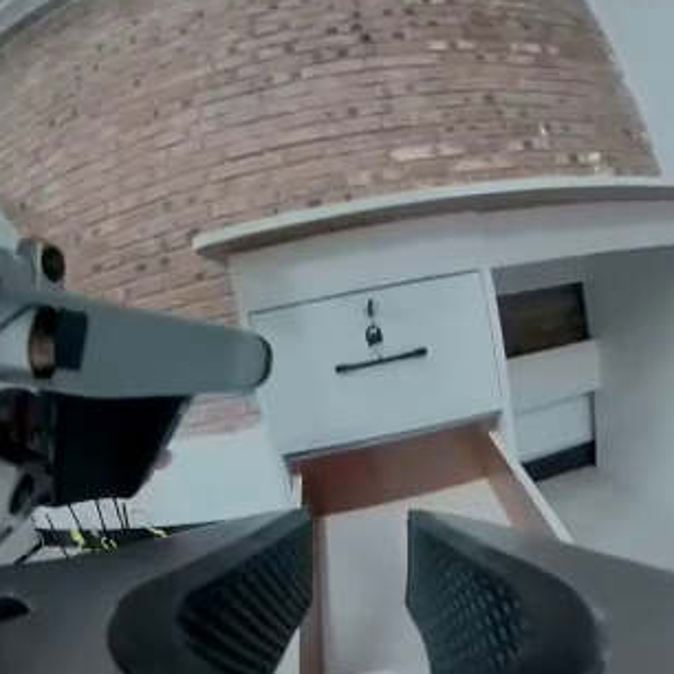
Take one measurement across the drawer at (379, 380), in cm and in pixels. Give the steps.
Actual span ~ 19.0 cm
Edges: (361, 291), (391, 436)
Span in pixels = sqrt((391 - 361)**2 + (436 - 291)**2) = 148 px
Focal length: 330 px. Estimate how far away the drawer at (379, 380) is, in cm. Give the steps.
Distance from the camera = focal length * actual span / span in pixels = 330 * 19.0 / 148 = 42.4 cm
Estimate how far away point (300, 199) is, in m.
0.92
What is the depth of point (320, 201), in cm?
91.8
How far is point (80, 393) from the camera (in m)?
0.09
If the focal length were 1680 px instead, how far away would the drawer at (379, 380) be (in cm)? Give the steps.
Distance from the camera = focal length * actual span / span in pixels = 1680 * 19.0 / 148 = 215.7 cm
